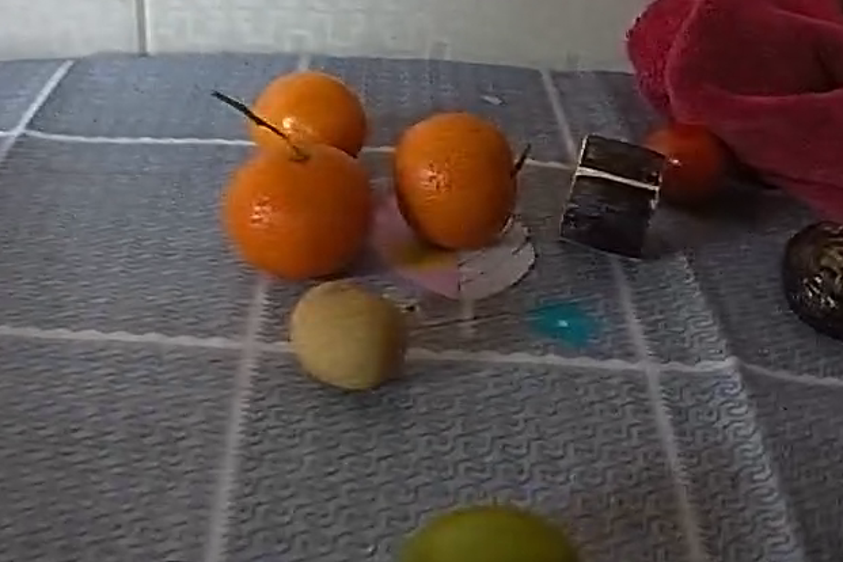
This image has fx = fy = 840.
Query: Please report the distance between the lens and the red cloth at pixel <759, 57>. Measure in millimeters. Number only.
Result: 262
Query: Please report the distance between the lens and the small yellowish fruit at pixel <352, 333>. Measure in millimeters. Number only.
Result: 193
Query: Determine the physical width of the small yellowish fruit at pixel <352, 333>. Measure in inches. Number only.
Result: 1.1
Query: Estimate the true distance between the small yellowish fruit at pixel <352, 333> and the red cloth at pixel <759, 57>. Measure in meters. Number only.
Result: 0.181
